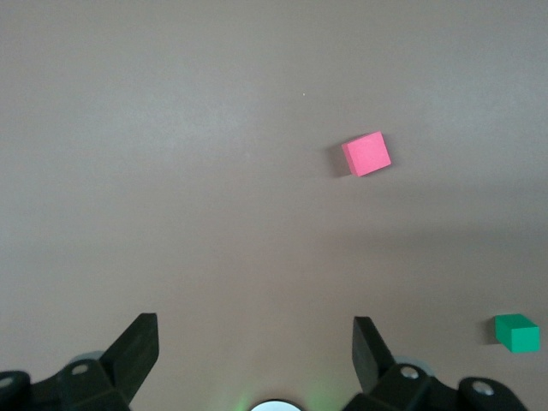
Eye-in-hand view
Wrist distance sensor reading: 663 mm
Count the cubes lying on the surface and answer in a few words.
Two cubes
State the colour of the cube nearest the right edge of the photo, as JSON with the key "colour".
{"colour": "green"}
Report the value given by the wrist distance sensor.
663 mm
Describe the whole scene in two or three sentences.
A plain greyish surface fills most of the view, with a pink cube right of centre in the upper half and a green cube near the right edge lower down. Two black gripper fingers reach in from the bottom of the photo, with a bright white rounded shape between them at the bottom edge.
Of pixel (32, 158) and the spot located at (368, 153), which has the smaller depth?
the spot located at (368, 153)
